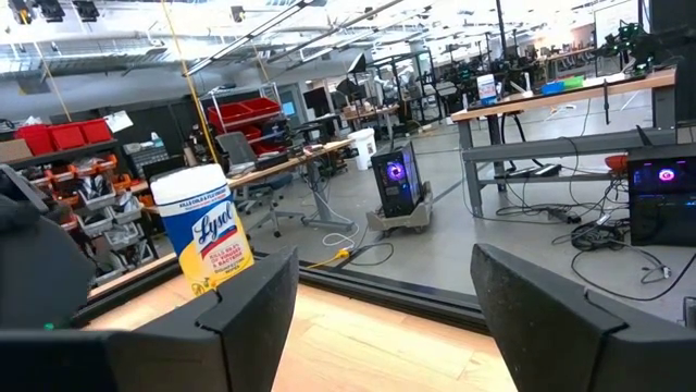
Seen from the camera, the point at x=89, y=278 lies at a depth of 20 cm.
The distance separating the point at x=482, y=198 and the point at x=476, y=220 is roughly 37 cm.
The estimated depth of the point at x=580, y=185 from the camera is 265 cm.
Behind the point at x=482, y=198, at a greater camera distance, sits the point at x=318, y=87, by 195 cm.
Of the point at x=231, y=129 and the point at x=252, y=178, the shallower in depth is the point at x=252, y=178.
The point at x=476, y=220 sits 256 cm from the camera.
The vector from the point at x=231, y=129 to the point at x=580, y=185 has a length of 391 cm.
